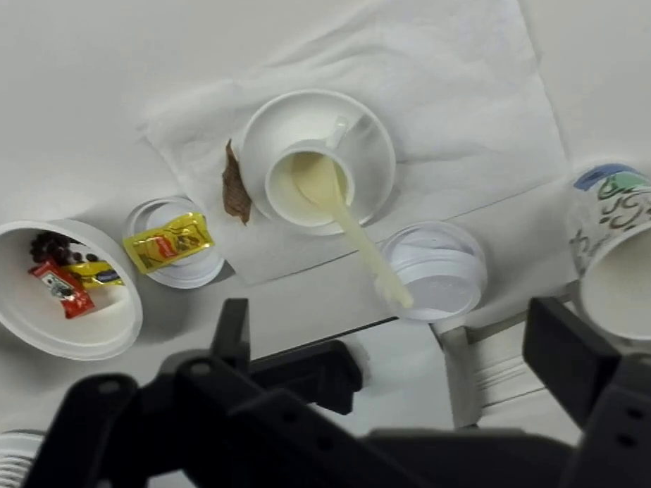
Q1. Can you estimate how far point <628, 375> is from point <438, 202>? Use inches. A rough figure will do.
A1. About 13 inches, straight-line.

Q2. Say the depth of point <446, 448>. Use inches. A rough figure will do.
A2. Approximately 4 inches.

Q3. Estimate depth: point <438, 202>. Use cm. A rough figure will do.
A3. The camera is 43 centimetres from point <438, 202>.

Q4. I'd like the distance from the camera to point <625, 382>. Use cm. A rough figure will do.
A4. About 11 centimetres from the camera.

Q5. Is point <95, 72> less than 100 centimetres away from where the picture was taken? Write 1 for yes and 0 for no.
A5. 1

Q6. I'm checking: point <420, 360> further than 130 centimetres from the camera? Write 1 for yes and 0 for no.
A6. 0

